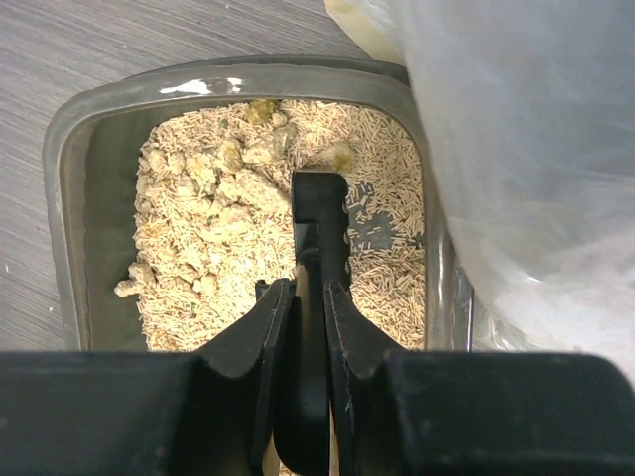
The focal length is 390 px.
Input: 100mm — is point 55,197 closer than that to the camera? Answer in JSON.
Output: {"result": false}
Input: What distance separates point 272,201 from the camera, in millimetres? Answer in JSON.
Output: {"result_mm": 278}
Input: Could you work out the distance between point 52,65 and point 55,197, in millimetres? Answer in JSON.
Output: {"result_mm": 179}
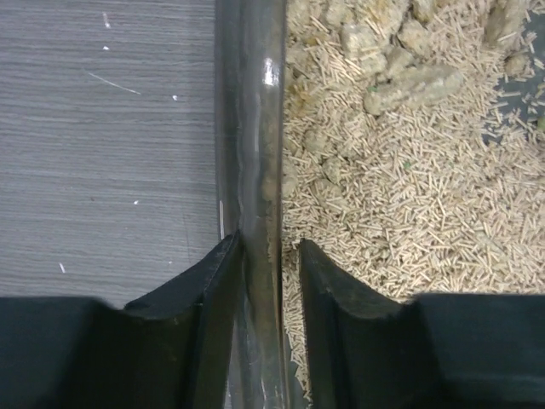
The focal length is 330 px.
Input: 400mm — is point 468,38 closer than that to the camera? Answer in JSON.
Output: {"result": true}
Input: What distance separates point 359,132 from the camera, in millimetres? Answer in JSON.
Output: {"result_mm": 179}
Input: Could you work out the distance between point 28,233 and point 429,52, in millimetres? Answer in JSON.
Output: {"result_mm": 274}
